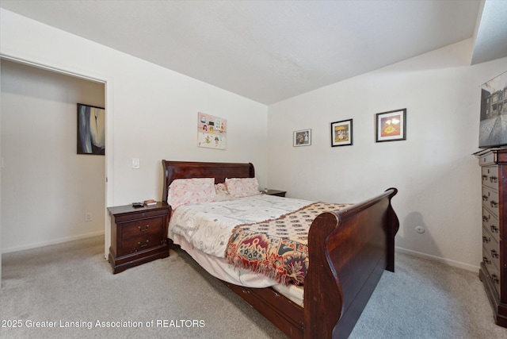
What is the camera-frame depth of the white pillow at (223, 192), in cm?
300.7
